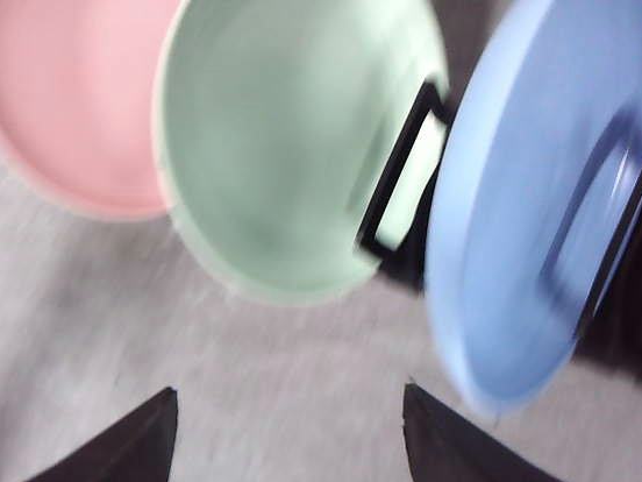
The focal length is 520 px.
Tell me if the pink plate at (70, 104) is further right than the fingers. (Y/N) N
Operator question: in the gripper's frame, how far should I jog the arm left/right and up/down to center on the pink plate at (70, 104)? left: 6.1 in, then up: 2.0 in
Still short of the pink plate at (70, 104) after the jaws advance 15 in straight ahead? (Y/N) N
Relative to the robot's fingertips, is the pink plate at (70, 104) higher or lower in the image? higher
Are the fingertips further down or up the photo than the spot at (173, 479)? up
